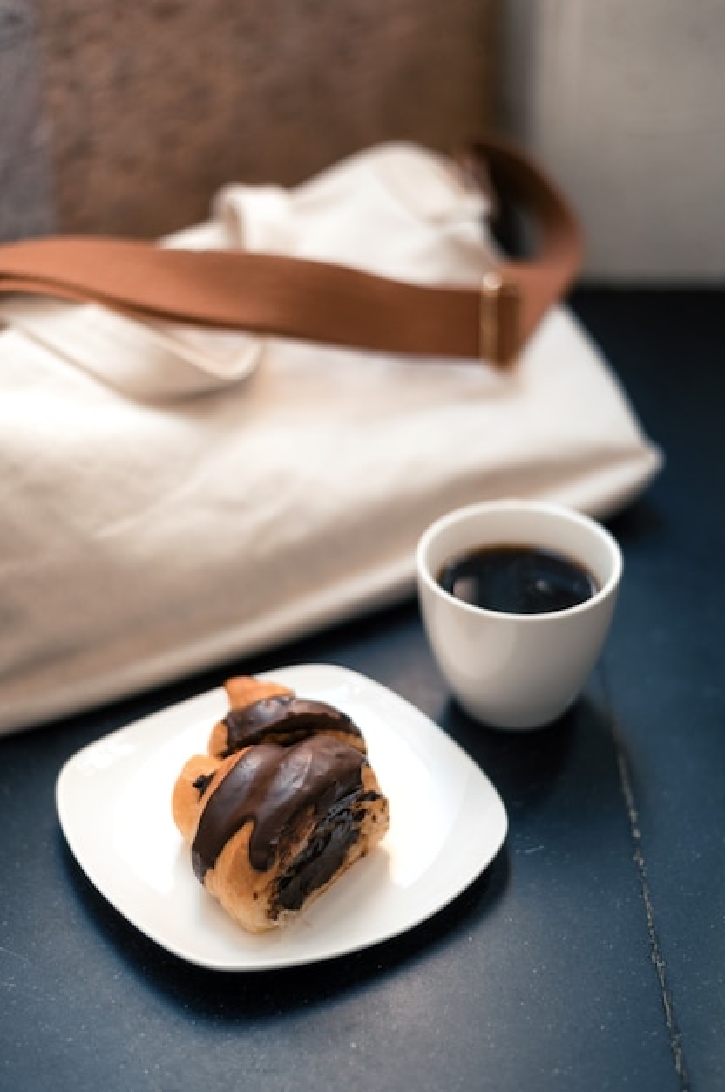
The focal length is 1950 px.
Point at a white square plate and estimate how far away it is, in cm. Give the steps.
Position in the image: (356, 902)
Endpoints: (67, 836), (506, 822)
Apparent size = √((506 - 67)² + (836 - 822)²) = 439 px
True size ≈ 17.4 cm
Distance = focal length · true size / apparent size = 1950 · 17.4 / 439 = 77.3 cm
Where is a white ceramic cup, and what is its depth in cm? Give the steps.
Position in the image: (516, 642)
Endpoints: (511, 728), (521, 501)
Apparent size = √((521 - 511)² + (728 - 501)²) = 227 px
True size ≈ 9.5 cm
Distance = focal length · true size / apparent size = 1950 · 9.5 / 227 = 81.6 cm
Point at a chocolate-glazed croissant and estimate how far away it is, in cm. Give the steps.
Position in the image: (277, 824)
Endpoints: (192, 859), (377, 782)
Apparent size = √((377 - 192)² + (859 - 782)²) = 200 px
True size ≈ 7.5 cm
Distance = focal length · true size / apparent size = 1950 · 7.5 / 200 = 73.1 cm
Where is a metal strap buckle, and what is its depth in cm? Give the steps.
Position in the image: (499, 320)
Endpoints: (495, 271), (501, 365)
Apparent size = √((501 - 495)² + (365 - 271)²) = 94 px
True size ≈ 4.7 cm
Distance = focal length · true size / apparent size = 1950 · 4.7 / 94 = 97.5 cm
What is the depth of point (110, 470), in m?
0.85
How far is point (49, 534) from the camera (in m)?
0.83
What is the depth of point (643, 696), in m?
0.87
